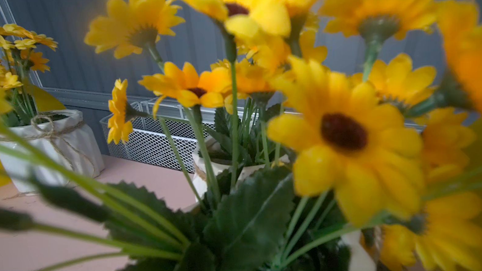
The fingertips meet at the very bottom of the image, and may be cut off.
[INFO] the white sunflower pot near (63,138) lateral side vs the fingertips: Left.
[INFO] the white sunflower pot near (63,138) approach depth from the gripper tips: 16.7 centimeters.
